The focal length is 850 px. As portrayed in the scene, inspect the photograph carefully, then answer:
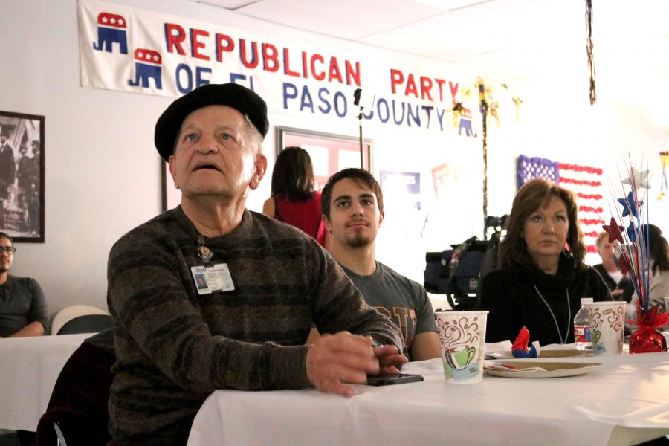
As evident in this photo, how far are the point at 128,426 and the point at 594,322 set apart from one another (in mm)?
1041

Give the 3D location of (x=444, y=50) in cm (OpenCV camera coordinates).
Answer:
(101, -157, 771)

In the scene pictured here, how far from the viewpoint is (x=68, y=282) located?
17.9 ft

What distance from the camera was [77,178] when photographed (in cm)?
551

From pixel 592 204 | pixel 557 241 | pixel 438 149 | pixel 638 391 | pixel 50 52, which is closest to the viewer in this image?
pixel 638 391

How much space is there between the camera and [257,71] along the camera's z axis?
650 centimetres

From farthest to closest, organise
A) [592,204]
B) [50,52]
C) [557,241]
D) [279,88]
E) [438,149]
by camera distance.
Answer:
[592,204], [438,149], [279,88], [50,52], [557,241]

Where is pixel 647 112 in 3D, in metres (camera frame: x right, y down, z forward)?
(3.99, -1.41, 10.82)

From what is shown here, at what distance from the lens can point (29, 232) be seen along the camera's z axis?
17.3 feet

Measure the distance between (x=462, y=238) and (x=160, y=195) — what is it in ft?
11.3

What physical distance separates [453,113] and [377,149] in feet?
3.59

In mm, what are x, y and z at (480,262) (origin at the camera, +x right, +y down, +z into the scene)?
(990, 265, 5742)

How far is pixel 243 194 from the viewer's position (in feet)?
5.98

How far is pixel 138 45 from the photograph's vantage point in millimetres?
5812

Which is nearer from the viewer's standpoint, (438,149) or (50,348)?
(50,348)

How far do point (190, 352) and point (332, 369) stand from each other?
0.25 m

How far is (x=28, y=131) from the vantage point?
17.4 feet

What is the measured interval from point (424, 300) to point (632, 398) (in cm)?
169

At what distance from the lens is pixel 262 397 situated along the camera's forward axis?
129 cm

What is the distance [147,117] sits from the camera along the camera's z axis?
588 centimetres

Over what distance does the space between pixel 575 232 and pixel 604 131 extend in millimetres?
7660

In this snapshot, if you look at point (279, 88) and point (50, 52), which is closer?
point (50, 52)
